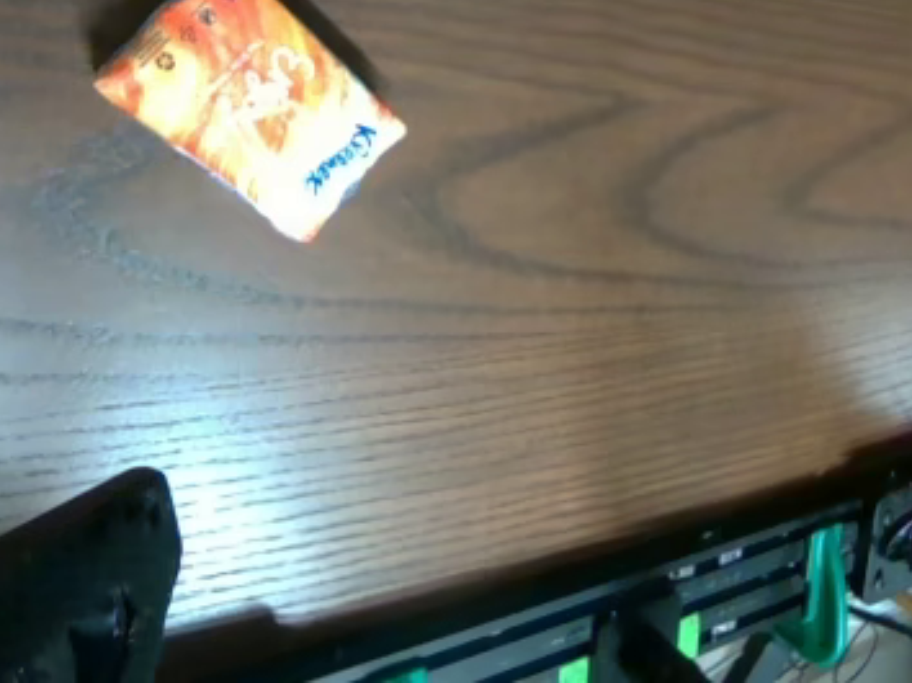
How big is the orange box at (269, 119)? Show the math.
Actual size ~ 7.3 cm
Endpoints: (155, 13), (347, 193)
Size in pixels = sqrt((347 - 155)**2 + (193 - 13)**2) = 263 px
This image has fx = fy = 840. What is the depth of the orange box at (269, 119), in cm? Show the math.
Depth = focal length * actual size / size in pixels = 840 * 7.3 / 263 = 23.3 cm
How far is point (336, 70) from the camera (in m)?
0.25
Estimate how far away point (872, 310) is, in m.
0.46
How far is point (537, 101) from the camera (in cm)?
32.4
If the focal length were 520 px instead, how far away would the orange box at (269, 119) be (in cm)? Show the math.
Depth = focal length * actual size / size in pixels = 520 * 7.3 / 263 = 14.4 cm
